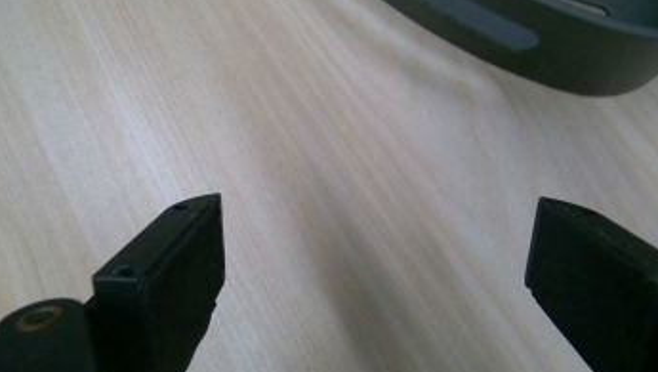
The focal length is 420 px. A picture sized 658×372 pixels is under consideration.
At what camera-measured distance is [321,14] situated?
0.159 m

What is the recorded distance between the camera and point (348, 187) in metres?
0.149

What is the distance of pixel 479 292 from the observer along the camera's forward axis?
141 millimetres

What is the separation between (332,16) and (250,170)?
6.7cm

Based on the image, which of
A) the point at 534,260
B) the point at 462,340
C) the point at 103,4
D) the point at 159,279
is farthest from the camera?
the point at 103,4

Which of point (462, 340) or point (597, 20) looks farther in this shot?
point (462, 340)

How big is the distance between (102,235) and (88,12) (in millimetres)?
89

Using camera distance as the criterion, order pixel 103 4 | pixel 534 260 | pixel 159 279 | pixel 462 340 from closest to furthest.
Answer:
pixel 159 279, pixel 534 260, pixel 462 340, pixel 103 4

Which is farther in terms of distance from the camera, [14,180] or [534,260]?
[14,180]

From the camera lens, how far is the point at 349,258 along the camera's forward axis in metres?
0.146

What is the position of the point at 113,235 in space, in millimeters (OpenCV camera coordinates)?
(-79, 18, 153)

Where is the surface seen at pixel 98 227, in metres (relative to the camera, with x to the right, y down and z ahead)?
(-0.085, 0.016, 0.154)

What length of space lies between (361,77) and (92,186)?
109mm

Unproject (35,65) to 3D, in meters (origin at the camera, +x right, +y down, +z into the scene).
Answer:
(-0.116, -0.048, 0.165)

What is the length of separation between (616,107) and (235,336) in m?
0.158

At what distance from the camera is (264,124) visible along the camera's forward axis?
155 millimetres

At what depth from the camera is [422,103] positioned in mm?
151

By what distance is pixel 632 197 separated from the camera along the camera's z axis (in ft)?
0.463

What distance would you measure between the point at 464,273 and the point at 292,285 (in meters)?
0.060

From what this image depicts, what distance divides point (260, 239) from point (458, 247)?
2.75 inches

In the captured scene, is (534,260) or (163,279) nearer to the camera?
(163,279)

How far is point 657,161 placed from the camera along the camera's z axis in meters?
0.143

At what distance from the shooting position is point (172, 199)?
15.3 cm
